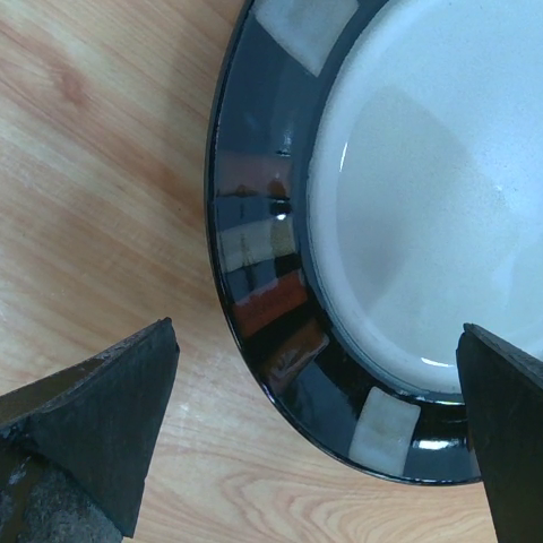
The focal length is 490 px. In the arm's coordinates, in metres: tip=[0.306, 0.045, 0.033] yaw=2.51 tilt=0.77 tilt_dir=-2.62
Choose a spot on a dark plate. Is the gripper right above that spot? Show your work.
Dark plate: pixel (317, 381)
Where the gripper would land: (309, 327)
Gap right in the picture ≈ 0.002 m
Gap up in the picture ≈ -0.018 m
Picture right, in the arm's axes = (cos(yaw), sin(yaw)) = (cos(2.51), sin(2.51)) = (-0.807, 0.590)
Picture up, in the arm's axes = (-sin(yaw), cos(yaw)) = (-0.590, -0.807)
Move = gap right × picture right + gap up × picture up = 0.002 × (-0.807, 0.590) + (-0.018) × (-0.590, -0.807) = (0.009, 0.016) m
New position = tip + move = (0.306, 0.045) + (0.009, 0.016) = (0.315, 0.061) m
Length of the move = √(0.009² + 0.016²) = 0.018 m
Lined up (within 0.02 m)? 0.018 < 0.02, so yes
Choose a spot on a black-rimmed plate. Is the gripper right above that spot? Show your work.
Black-rimmed plate: pixel (470, 161)
Where the gripper would land: (309, 327)
Gap right in the picture ≈ 0.064 m
Gap up in the picture ≈ 0.053 m
Picture right, in the arm's axes = (cos(yaw), sin(yaw)) = (cos(2.51), sin(2.51)) = (-0.807, 0.590)
Picture up, in the arm's axes = (-sin(yaw), cos(yaw)) = (-0.590, -0.807)
Move = gap right × picture right + gap up × picture up = 0.064 × (-0.807, 0.590) + 0.053 × (-0.590, -0.807) = (-0.083, -0.005) m
New position = tip + move = (0.306, 0.045) + (-0.083, -0.005) = (0.223, 0.040) m
Length of the move = √((-0.083)² + (-0.005)²) = 0.083 m
Lined up (within 0.02 m)? 0.083 ≥ 0.02, so no
